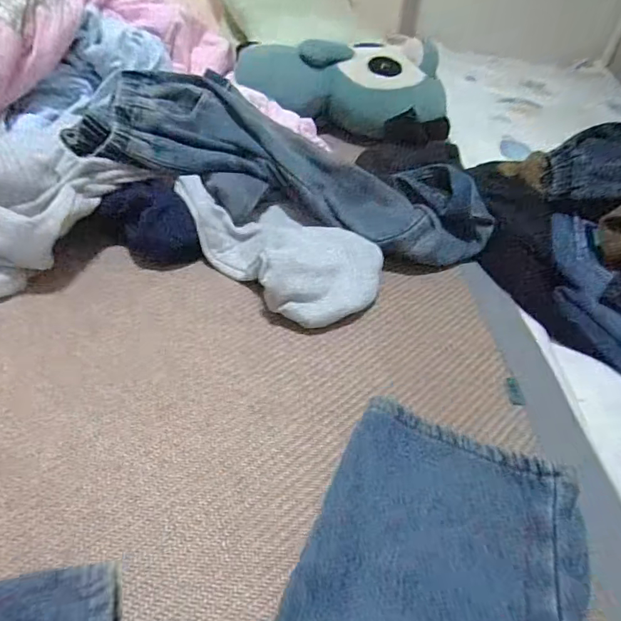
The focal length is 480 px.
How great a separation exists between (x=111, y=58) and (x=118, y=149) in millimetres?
304

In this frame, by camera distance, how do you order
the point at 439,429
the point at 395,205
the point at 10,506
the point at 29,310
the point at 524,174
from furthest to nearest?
the point at 524,174 → the point at 395,205 → the point at 29,310 → the point at 439,429 → the point at 10,506

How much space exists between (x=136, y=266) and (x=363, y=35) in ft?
5.62

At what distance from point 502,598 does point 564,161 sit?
2.316ft

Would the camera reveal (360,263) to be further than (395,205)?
No

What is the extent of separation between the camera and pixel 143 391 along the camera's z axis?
506 millimetres

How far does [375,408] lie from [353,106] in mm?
803

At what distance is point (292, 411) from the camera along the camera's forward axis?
511mm

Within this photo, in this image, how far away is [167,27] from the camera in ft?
3.13

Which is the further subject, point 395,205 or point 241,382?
point 395,205

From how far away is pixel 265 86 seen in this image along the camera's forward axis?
3.755 ft

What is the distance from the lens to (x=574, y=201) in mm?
759

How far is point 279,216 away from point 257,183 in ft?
0.20

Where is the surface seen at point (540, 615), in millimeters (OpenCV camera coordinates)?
(173, 230, 361)

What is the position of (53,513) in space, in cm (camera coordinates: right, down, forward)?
(-21.4, 17.0, 40.0)

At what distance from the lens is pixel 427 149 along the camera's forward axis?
109.1 cm

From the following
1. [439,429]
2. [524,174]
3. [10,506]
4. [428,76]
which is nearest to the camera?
[10,506]

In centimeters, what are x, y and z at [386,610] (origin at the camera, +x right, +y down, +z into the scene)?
(5.7, 22.5, 36.0)

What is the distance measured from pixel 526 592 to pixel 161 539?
295 millimetres

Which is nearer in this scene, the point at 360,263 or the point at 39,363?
the point at 39,363

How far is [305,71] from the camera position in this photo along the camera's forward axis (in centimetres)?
109.2

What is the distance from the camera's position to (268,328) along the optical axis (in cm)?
59.8

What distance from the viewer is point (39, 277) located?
23.53 inches
